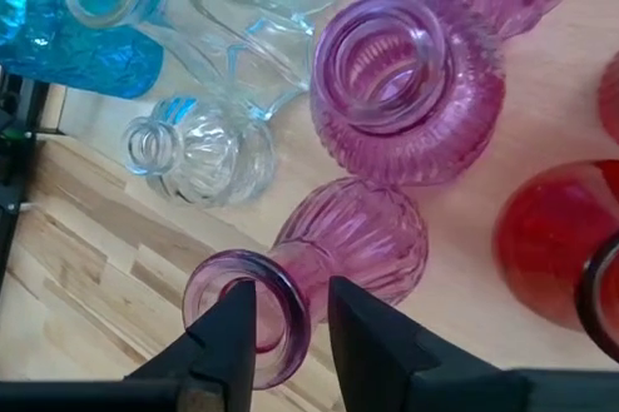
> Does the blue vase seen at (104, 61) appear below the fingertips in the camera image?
no
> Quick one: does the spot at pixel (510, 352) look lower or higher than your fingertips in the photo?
lower
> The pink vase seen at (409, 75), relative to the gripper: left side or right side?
right
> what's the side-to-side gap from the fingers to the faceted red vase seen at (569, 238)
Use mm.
right by 99
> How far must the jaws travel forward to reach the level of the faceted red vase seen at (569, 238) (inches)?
1.3
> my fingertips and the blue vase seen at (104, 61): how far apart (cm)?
20.2
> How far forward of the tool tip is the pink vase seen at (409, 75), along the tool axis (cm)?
2.8
